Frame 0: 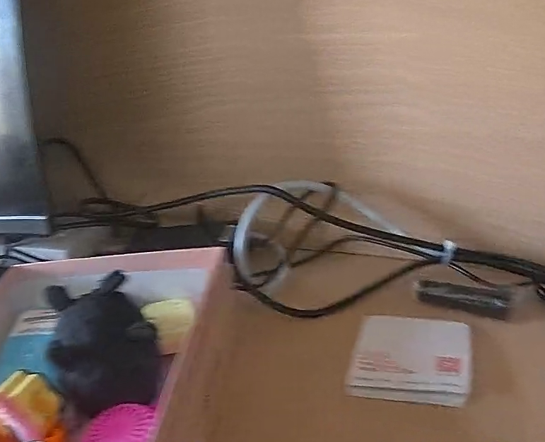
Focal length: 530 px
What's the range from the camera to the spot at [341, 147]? 43.2 centimeters.
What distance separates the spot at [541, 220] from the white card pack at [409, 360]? 16.7 centimeters.
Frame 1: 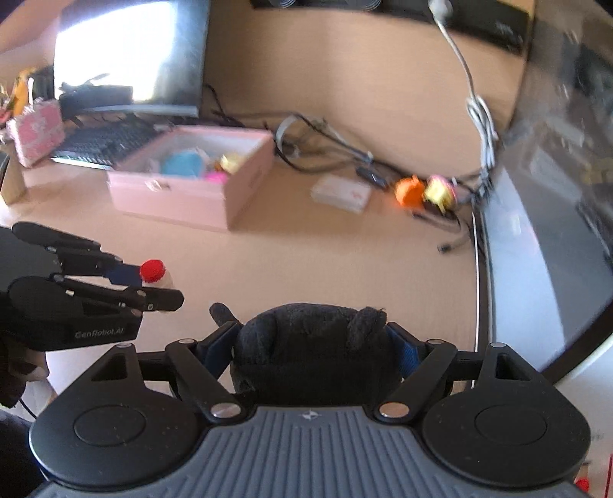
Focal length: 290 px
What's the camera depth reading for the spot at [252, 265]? 30.9 centimeters.
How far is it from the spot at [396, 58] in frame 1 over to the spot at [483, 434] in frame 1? 50.9 centimeters.
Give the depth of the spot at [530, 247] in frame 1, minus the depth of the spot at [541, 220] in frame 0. -18.4 centimeters.
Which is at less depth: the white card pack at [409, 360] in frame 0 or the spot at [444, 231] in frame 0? The white card pack at [409, 360] in frame 0.
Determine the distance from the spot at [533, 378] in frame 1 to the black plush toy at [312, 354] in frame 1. 8.4 centimeters.
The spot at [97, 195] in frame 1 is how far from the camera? 39.6 centimeters.
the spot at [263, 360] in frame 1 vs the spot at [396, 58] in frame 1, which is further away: The spot at [396, 58] in frame 1.
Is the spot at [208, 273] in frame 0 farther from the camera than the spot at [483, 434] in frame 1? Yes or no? Yes.
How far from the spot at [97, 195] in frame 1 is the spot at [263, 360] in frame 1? 48.9 centimeters.
